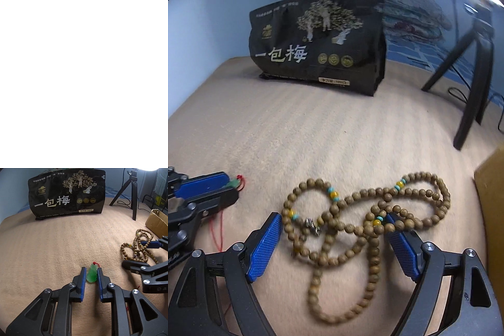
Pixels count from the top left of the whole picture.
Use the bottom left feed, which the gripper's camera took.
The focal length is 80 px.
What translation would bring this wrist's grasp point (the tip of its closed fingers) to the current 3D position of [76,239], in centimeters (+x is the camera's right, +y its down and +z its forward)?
(-2.6, -5.7, 3.2)

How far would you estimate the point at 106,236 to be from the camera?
0.17m

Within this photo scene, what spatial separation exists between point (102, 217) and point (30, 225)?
0.23 meters

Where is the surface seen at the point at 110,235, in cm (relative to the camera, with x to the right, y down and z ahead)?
(6.1, -3.8, 17.1)

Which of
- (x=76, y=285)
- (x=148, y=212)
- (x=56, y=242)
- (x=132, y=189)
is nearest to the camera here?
(x=76, y=285)

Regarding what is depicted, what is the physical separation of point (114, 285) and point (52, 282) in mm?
90

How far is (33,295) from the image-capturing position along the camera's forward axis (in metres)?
0.09

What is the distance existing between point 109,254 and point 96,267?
0.04 meters

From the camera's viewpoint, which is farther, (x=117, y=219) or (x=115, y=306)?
(x=117, y=219)

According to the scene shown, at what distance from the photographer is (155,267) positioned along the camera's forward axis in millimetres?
73

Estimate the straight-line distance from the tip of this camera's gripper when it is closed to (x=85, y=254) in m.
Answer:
0.03

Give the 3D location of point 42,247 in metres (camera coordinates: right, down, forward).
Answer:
(-0.087, -0.008, 0.150)

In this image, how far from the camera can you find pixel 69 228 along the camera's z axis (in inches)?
7.25

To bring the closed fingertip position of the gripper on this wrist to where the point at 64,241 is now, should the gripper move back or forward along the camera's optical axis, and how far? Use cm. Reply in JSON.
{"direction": "forward", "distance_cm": 2.8}

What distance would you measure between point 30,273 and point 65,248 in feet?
0.27

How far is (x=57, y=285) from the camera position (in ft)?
0.35

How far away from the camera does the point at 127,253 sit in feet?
0.46

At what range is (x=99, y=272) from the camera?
0.355 feet

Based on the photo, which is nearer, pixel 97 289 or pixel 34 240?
pixel 97 289

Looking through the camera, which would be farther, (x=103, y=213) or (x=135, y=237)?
(x=103, y=213)

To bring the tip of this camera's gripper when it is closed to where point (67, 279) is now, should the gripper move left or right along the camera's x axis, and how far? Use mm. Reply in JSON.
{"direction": "left", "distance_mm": 36}

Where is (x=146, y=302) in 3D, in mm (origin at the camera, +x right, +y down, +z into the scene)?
(54, 47, 43)

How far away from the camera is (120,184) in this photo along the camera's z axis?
1.07 meters

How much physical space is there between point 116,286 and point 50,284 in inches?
3.69

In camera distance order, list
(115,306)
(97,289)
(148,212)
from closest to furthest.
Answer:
(115,306)
(97,289)
(148,212)

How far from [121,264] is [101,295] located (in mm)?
79

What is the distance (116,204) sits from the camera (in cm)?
30.8
